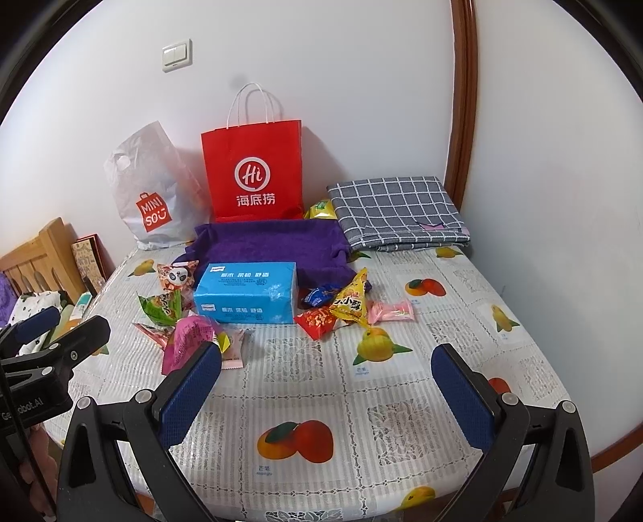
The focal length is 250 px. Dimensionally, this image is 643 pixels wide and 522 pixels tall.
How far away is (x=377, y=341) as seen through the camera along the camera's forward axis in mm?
344

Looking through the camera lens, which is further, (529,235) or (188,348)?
(529,235)

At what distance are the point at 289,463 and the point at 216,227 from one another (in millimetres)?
540

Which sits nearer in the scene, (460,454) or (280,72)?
(460,454)

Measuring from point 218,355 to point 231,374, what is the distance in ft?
0.721

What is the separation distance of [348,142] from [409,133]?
0.604ft

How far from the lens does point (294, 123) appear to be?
0.463 meters

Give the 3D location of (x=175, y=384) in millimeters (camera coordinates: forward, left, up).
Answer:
(70, 54, -40)

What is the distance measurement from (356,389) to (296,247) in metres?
0.347

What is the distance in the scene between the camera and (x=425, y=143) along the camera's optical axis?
62.1 cm

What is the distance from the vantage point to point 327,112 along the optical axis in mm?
550

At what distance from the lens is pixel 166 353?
256mm

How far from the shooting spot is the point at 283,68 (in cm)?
45.8

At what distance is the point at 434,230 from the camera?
562mm

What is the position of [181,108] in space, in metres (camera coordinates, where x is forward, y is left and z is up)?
(0.469, 0.389, 0.441)

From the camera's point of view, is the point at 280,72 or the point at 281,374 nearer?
the point at 281,374

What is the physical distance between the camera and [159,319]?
0.319 metres

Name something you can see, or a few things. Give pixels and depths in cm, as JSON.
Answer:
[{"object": "folded checked cloth", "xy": [395, 213], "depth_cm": 60.1}, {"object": "yellow triangular packet", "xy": [352, 301], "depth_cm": 35.4}, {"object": "red packet", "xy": [317, 321], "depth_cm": 34.2}, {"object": "green packet", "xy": [160, 307], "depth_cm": 31.9}, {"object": "white Miniso bag", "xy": [150, 192], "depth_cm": 45.6}, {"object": "blue tissue box", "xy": [247, 293], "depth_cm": 33.9}]
